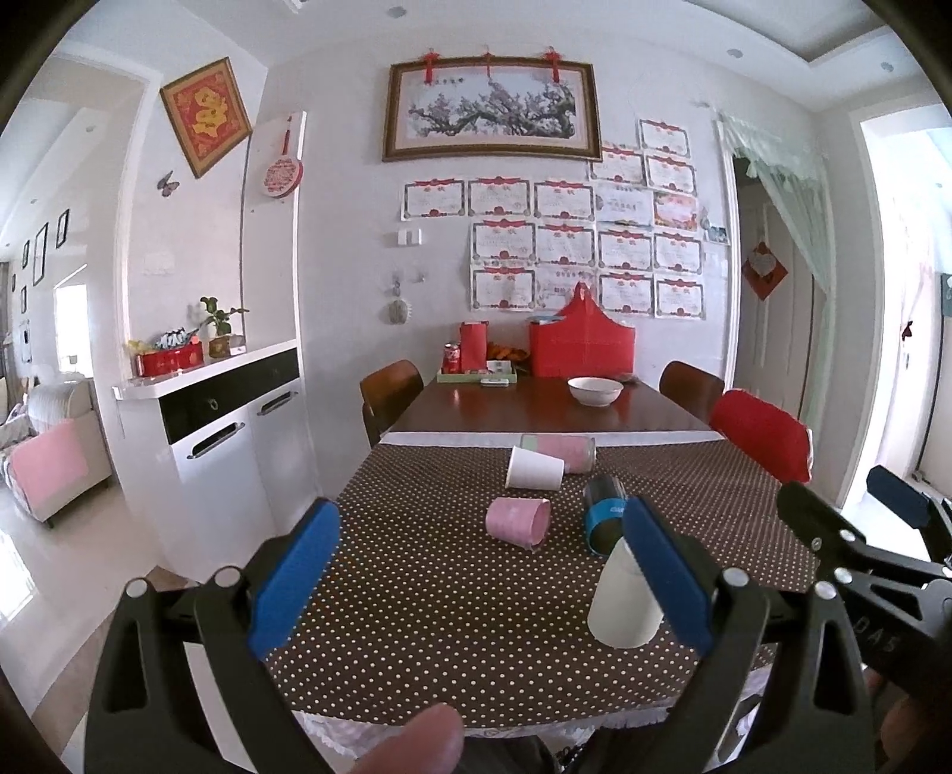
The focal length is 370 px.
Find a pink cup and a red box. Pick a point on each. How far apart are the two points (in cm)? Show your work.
Pink cup: at (513, 520), depth ≈ 44.3 cm
Red box: at (166, 358), depth ≈ 88.9 cm
Offset in the image plane ≈ 112.8 cm
Depth offset = 88.9 − 44.3 = 44.6 cm
Total distance = √(offset in the image plane² + depth offset²) = √(112.8² + 44.6²) = 121.3 cm
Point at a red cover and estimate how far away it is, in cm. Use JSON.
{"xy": [586, 342], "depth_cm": 137.5}
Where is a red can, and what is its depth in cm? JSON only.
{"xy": [451, 350], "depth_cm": 144.2}
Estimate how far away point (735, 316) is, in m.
1.491
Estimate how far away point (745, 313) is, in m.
2.125
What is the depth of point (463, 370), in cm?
147.4
